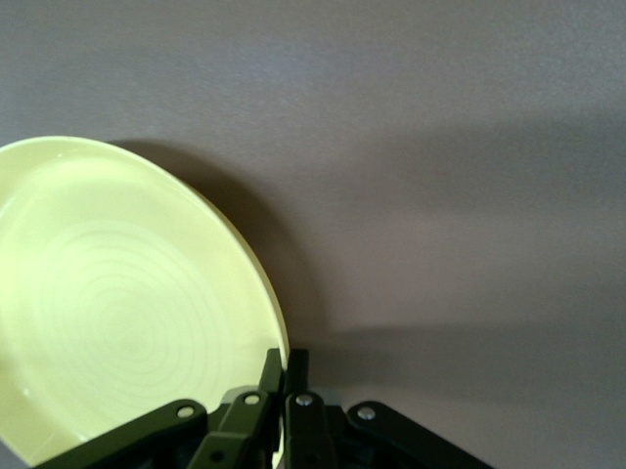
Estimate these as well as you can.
- point 460,259 to point 234,143 dist (m): 0.10
- camera depth of point 147,144 (m): 0.16
- point 68,216 to point 571,151 dist (m): 0.21
- farthest of point 571,151 and point 152,253: point 152,253
- point 147,144 → point 152,253 length (m): 0.05
- sensor-to-point 460,259 distance (m): 0.15
- camera-nearest of point 147,279 and point 234,143: point 234,143
- point 68,216 range from camera (m): 0.17
